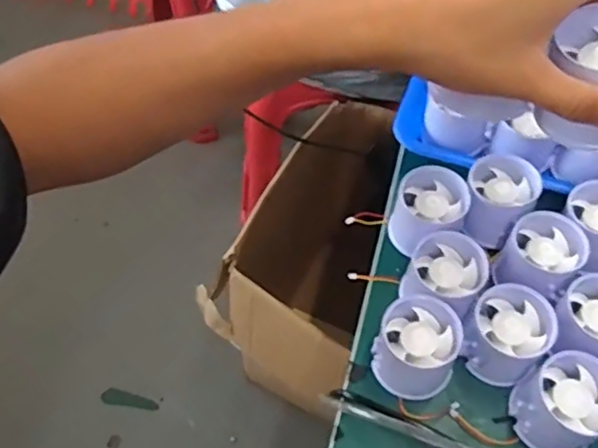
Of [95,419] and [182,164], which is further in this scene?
[182,164]

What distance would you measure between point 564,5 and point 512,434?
0.906ft

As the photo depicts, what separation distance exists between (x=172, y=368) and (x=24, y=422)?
0.276 m

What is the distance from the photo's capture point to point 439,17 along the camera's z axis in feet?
0.924

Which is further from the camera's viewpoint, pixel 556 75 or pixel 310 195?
pixel 310 195

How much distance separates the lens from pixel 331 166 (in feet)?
3.397

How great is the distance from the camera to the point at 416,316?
429mm

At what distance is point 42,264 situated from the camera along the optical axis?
139.5 centimetres

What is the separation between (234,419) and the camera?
1.154 m

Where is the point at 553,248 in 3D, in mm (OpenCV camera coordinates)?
(181, 17, 451)

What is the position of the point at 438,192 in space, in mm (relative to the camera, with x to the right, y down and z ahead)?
(106, -24, 484)

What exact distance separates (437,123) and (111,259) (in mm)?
1080

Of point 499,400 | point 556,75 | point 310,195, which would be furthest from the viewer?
point 310,195

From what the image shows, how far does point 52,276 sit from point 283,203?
2.134ft

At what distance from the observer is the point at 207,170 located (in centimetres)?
150.7

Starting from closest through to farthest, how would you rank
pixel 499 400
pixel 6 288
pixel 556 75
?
pixel 556 75 → pixel 499 400 → pixel 6 288

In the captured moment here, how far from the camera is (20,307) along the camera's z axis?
1.395 m

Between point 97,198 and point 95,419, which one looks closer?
point 95,419

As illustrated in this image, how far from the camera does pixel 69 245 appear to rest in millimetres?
1393

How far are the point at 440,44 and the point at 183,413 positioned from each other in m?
1.021

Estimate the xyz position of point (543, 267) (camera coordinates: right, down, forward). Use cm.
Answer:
(17.1, 3.0, 44.5)

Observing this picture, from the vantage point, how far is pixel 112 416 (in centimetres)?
115.9

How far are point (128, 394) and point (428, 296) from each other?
2.973 feet
